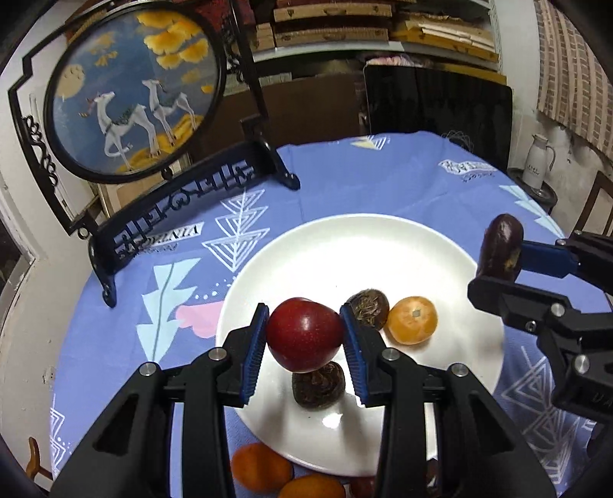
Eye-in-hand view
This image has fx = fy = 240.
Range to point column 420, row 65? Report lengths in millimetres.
Roughly 809 mm.

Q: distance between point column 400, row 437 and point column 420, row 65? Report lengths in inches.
Around 54.6 in, point to point.

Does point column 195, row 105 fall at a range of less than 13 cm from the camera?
no

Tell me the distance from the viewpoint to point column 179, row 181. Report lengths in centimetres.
Somewhere near 33.7 cm.

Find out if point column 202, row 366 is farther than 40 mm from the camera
yes

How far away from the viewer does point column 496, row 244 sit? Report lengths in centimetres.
Looks like 8.0 cm.

